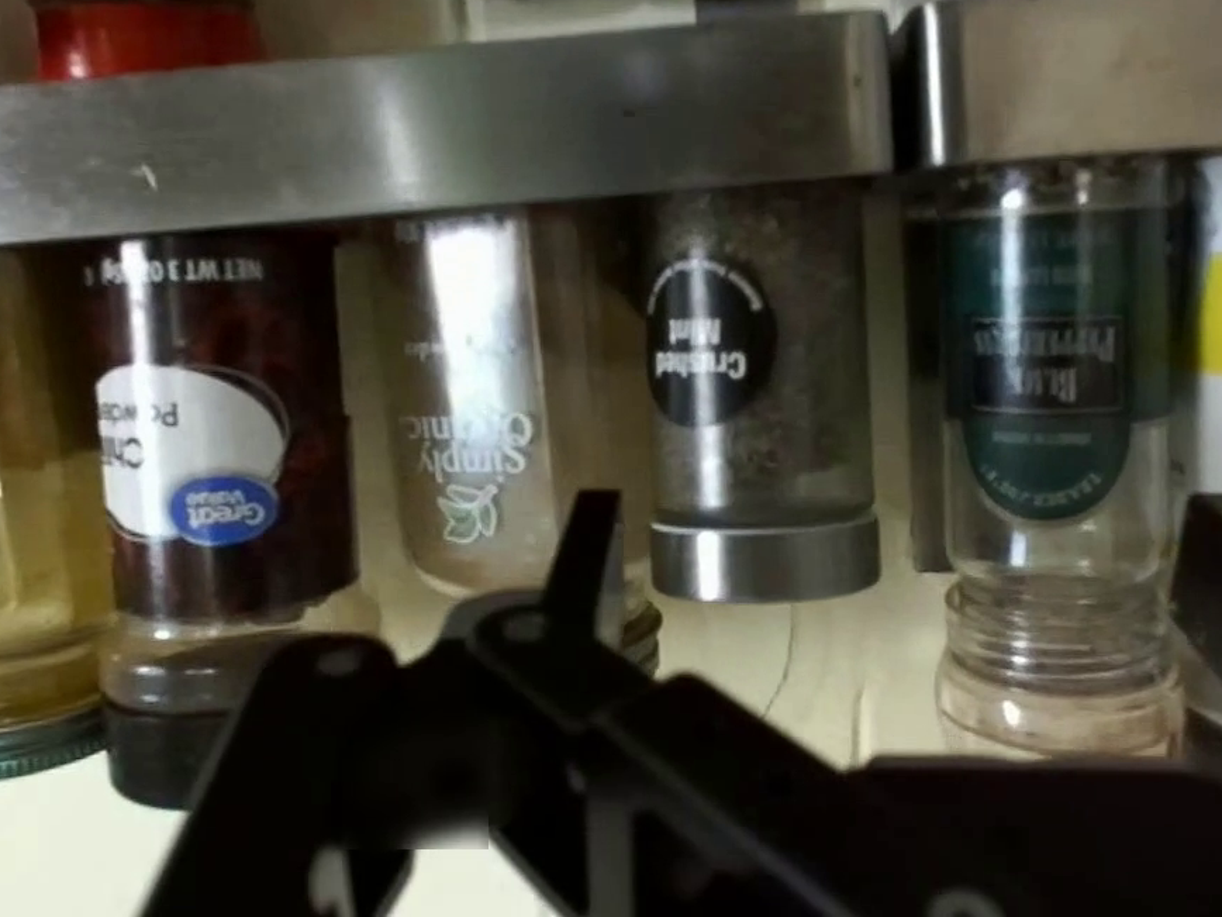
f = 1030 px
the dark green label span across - 1.6 inches
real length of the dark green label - 2.2 inches
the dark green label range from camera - 7.3 inches
